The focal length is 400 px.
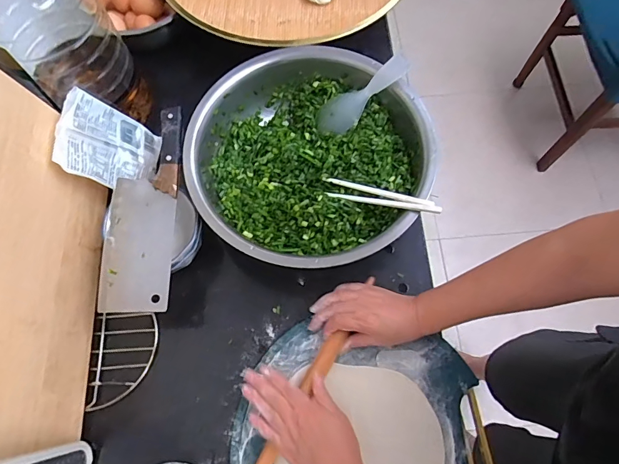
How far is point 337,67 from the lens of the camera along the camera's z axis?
0.633 meters

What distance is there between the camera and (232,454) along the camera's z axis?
511mm

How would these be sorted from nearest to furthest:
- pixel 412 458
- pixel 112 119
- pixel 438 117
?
pixel 412 458, pixel 112 119, pixel 438 117

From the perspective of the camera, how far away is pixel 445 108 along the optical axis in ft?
5.324

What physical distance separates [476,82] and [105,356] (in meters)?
1.637

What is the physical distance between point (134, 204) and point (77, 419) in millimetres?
288

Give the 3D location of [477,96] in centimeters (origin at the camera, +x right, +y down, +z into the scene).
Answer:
(67.8, -54.6, 162.7)

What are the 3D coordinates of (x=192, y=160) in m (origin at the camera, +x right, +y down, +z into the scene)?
(-0.158, -0.097, 0.546)

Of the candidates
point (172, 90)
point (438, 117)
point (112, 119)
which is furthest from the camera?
point (438, 117)

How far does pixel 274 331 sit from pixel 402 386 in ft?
0.614

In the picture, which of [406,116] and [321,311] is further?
[406,116]

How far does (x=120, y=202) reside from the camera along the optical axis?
1.776ft

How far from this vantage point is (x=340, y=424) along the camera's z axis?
0.467 m

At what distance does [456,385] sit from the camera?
532 mm

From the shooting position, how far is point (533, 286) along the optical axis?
422 mm

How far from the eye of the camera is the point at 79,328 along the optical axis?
541 millimetres

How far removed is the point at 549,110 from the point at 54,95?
166.8 centimetres

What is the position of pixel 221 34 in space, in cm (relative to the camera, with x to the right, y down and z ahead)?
(-13.7, -30.9, 63.1)

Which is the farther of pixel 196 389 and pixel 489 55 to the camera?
pixel 489 55

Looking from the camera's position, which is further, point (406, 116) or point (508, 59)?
point (508, 59)

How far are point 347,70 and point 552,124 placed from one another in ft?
4.227

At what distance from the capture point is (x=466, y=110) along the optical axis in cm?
161.3

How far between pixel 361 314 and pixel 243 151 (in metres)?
0.312
